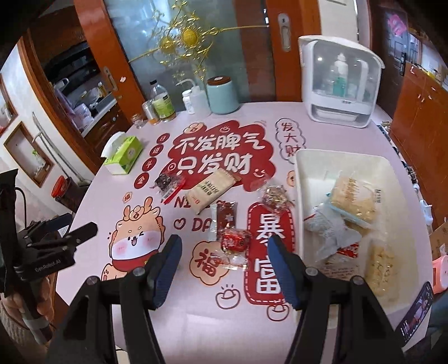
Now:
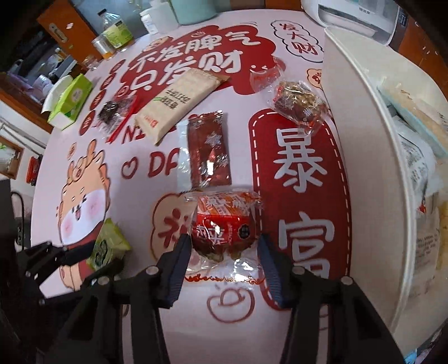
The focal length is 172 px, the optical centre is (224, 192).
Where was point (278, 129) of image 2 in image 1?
[262, 214]
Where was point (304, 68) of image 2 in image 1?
[287, 171]
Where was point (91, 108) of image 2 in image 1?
[143, 169]
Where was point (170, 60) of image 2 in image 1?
[206, 152]
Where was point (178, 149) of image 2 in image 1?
[210, 219]
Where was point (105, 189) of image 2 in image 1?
[161, 232]
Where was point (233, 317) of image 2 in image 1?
[228, 305]
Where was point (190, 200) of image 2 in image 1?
[214, 245]
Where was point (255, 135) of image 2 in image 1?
[250, 217]
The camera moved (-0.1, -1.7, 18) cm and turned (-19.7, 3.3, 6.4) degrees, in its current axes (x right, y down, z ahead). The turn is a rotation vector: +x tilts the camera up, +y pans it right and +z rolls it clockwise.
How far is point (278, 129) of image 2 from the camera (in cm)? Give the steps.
In image 1: (262, 214)
Lens distortion: too large to triangulate
Depth by eye ≈ 16.7 cm
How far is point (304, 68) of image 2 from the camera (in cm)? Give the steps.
In image 1: (287, 171)
Lens distortion: too large to triangulate
Depth by eye ≈ 18.4 cm
